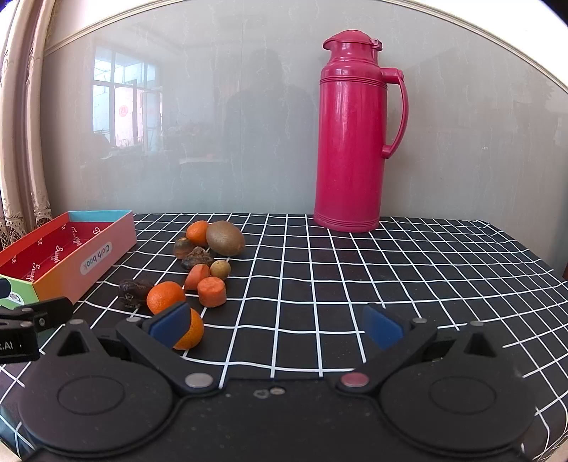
Question: Does the spot at pixel (262, 441) fall at a range of less than 60 mm from the camera?
Answer: Yes

Question: Compare the kiwi seen at (225, 237) with the spot at pixel (263, 294): which one is closer to the camera?
Answer: The spot at pixel (263, 294)

Question: Tell me the distance from the viewpoint to the spot at pixel (309, 120).
Answer: About 515 mm

Question: Estimate depth: the tall pink thermos jug seen at (351, 135).
Answer: About 418 mm

